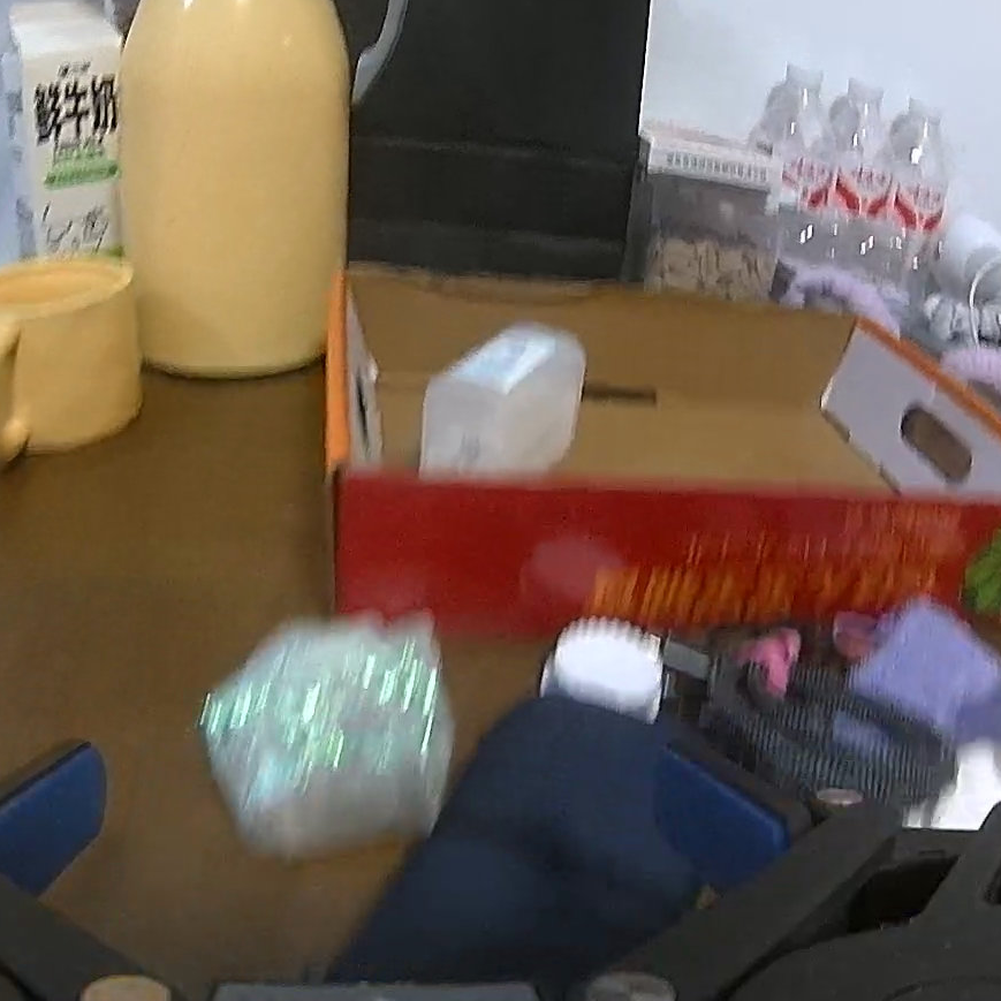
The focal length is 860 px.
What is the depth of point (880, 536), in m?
0.283
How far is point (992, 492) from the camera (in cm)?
34.6
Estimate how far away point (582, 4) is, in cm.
49.6
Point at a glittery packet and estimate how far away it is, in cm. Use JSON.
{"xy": [330, 745], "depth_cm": 20.2}
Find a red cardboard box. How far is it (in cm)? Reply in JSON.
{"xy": [707, 562], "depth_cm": 28.5}
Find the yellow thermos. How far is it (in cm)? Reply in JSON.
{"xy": [236, 148], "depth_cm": 43.2}
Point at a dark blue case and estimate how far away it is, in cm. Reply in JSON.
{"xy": [546, 839], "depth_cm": 20.2}
